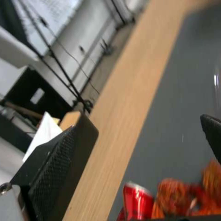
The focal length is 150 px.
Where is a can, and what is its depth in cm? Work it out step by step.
Position in the image: (136, 202)
Endpoints: (123, 201), (154, 201)
Span in the image = 154 - 123 = 31 px
Physical span ~ 5.0 cm
Depth = focal length * physical span / span in the image = 150 * 5.0 / 31 = 24.2 cm
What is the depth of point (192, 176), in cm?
24.4
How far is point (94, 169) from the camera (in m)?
0.404
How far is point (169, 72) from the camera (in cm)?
40.0
